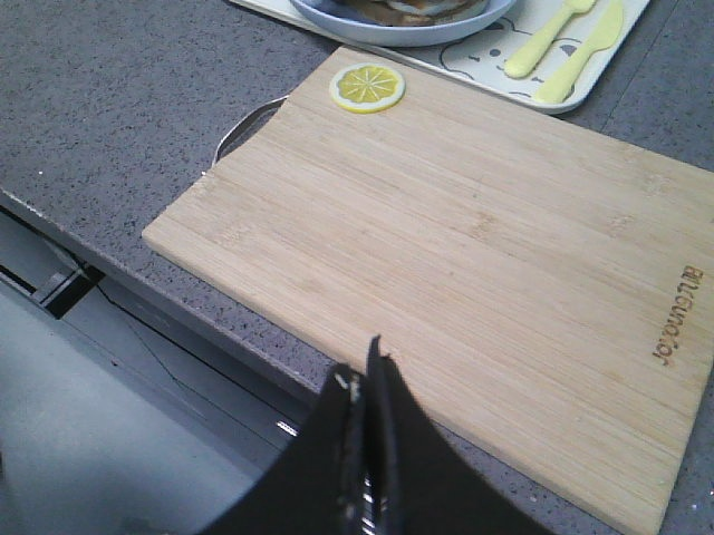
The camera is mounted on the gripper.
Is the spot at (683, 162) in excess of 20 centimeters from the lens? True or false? true
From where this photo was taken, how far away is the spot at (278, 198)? 37.1 centimeters
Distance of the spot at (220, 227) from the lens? 35.9 centimeters
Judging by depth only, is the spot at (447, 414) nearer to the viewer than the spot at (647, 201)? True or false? true
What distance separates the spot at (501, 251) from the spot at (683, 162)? 14.7 centimeters
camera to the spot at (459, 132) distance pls 40.1 centimeters
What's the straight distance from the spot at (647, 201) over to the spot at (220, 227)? 27.6 centimeters
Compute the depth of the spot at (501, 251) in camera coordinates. 33.9 centimeters
